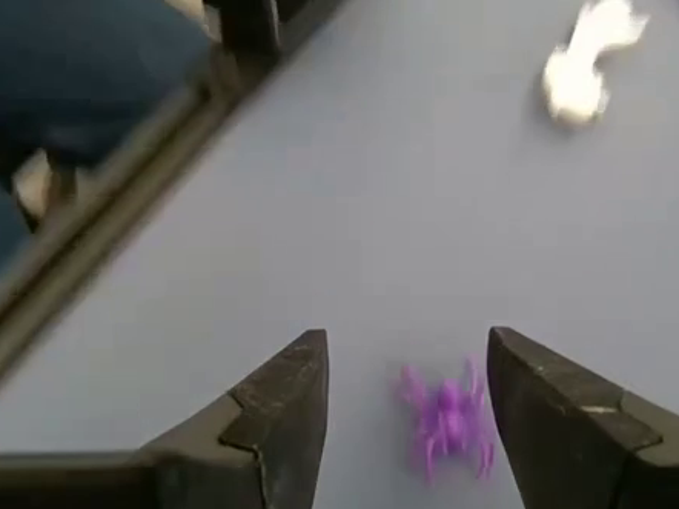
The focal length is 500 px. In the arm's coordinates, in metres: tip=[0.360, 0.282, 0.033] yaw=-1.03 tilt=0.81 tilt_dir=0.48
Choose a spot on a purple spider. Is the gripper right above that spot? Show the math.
Purple spider: at (443, 419)
Where the gripper would land: (388, 392)
Error right in the picture ≈ 0.016 m
Error up in the picture ≈ -0.007 m
Picture right, in the arm's axes = (cos(yaw), sin(yaw)) = (cos(-1.03), sin(-1.03)) = (0.515, -0.857)
Picture up, in the arm's axes = (-sin(yaw), cos(yaw)) = (0.857, 0.515)
Move = error right × picture right + error up × picture up = 0.016 × (0.515, -0.857) + (-0.007) × (0.857, 0.515) = (0.002, -0.017) m
New position = tip + move = (0.360, 0.282) + (0.002, -0.017) = (0.362, 0.265) m
Distance to move = √(0.002² + (-0.017)²) = 0.017 m
Lined up (within 0.02 m)? 0.017 < 0.02, so yes
